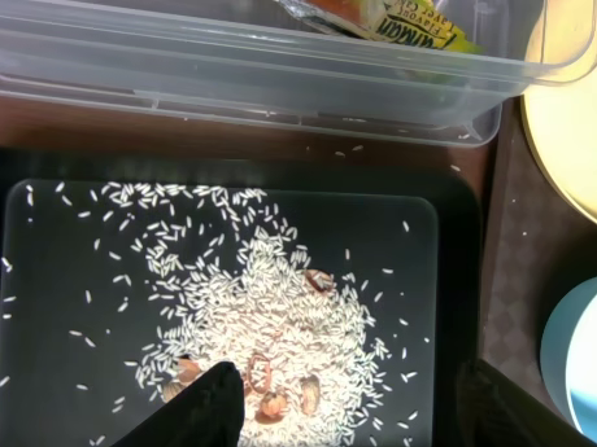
hand lined up w/ the black tray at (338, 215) to within 4 cm?
Yes
Measured only along the gripper's pointing direction, how far away from the fingertips is the black tray? I need it in cm.
16.0 cm
